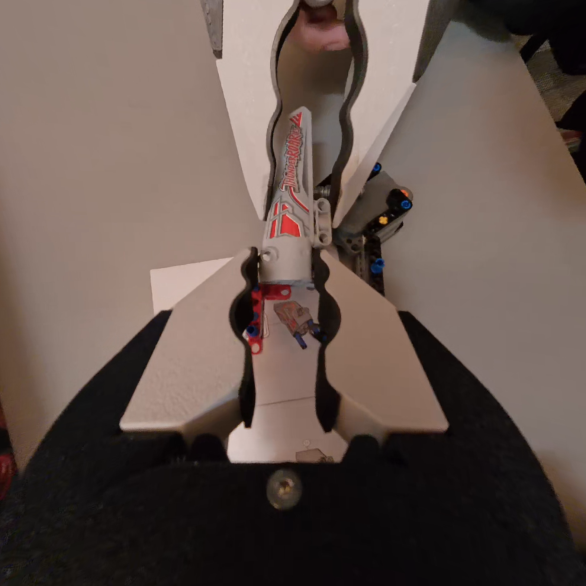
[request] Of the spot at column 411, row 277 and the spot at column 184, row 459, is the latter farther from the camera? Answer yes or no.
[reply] no
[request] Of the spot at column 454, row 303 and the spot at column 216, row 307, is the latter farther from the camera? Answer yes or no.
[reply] no
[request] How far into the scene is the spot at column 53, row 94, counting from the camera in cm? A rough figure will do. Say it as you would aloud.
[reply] twenty-one centimetres
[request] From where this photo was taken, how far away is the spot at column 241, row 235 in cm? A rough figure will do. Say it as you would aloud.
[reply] twenty-one centimetres
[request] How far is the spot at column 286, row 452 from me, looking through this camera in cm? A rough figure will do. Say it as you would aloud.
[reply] nineteen centimetres
